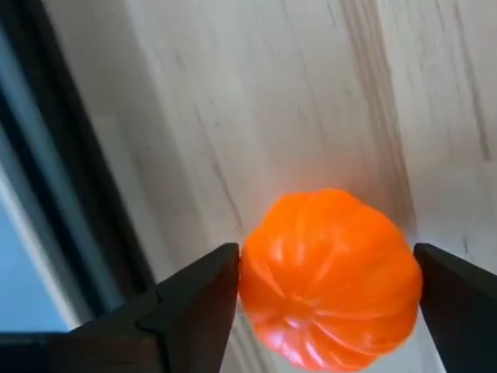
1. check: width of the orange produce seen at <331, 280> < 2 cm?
no
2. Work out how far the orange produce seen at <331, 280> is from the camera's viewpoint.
3.4 in
